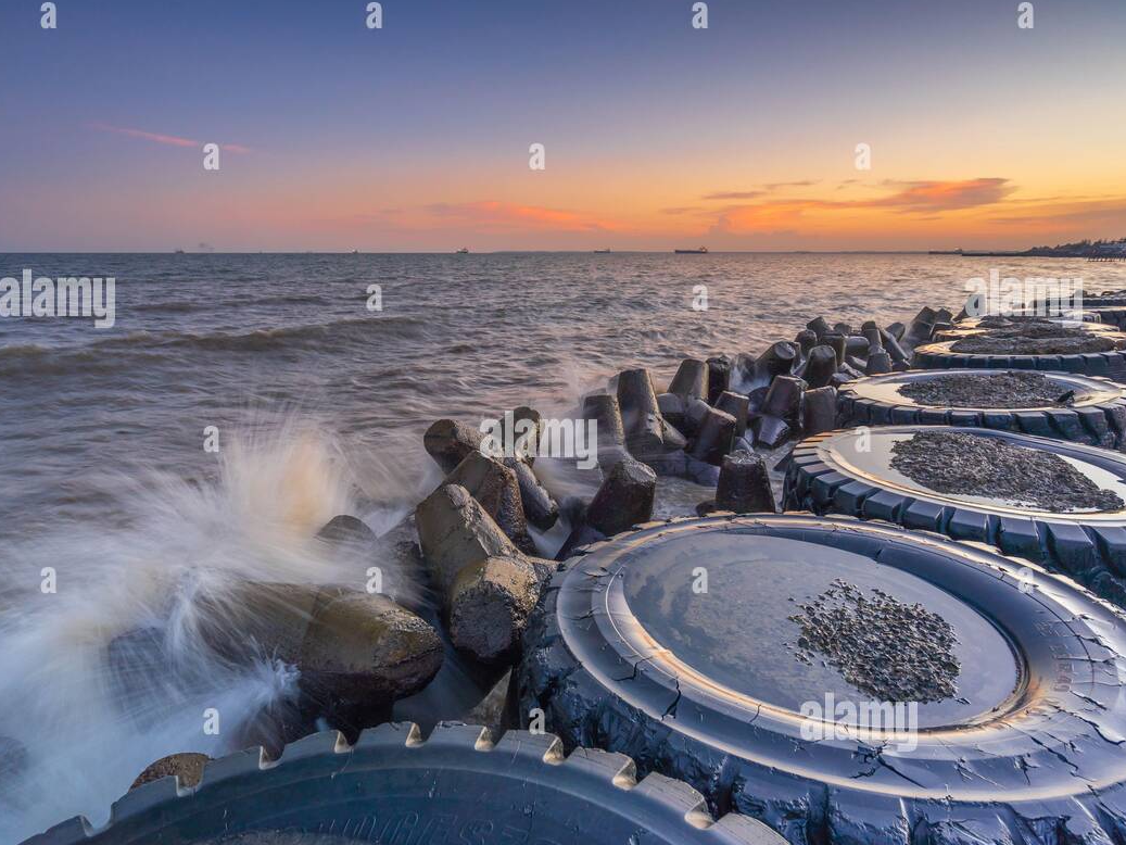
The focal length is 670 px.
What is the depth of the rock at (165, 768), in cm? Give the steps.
Opposite edges: (129, 788), (210, 758)
Actual size ~ 32.6 cm
Size in pixels = sqrt((210 - 129)**2 + (788 - 758)**2) = 86 px
Depth = focal length * actual size / size in pixels = 670 * 32.6 / 86 = 254.0 cm
